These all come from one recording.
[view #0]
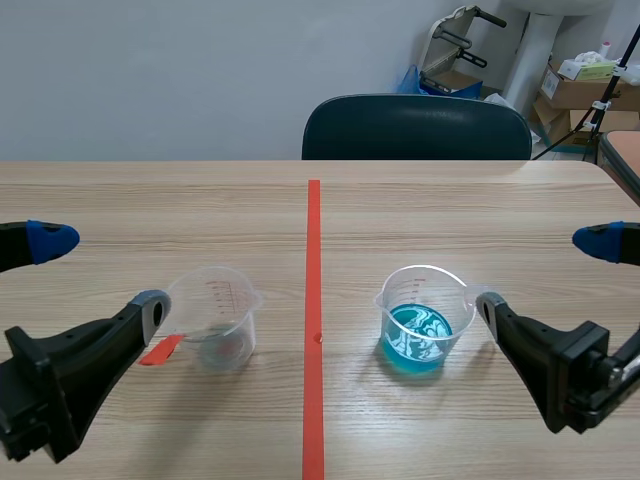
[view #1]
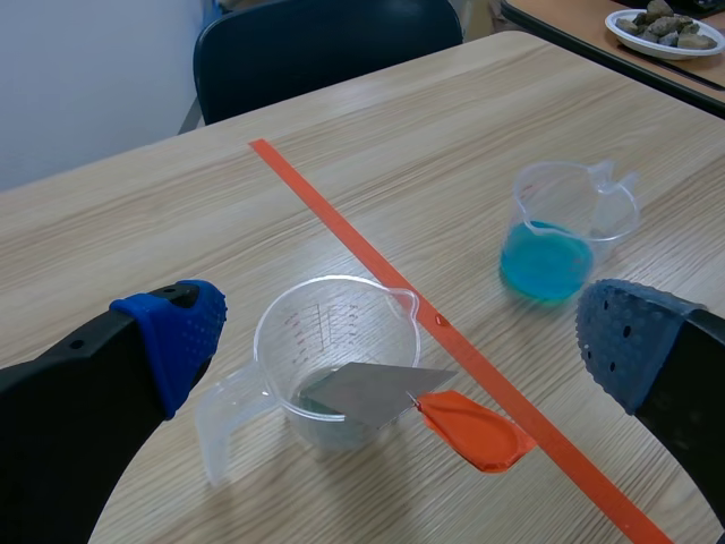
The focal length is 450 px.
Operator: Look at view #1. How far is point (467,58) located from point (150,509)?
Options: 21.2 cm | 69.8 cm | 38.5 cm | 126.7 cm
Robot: 69.8 cm
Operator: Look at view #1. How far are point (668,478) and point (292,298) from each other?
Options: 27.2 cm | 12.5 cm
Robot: 27.2 cm
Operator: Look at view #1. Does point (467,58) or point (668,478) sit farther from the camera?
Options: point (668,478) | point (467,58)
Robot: point (467,58)
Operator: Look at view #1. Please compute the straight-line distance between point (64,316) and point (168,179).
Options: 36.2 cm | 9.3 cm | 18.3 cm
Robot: 18.3 cm
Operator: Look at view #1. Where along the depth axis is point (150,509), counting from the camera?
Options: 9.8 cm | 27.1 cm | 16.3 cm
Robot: 27.1 cm
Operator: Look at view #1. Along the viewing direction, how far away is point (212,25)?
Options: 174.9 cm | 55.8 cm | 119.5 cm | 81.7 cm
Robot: 55.8 cm
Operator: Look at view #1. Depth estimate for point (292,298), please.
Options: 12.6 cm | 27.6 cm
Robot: 27.6 cm
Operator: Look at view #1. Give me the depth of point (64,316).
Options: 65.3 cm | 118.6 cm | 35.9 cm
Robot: 35.9 cm
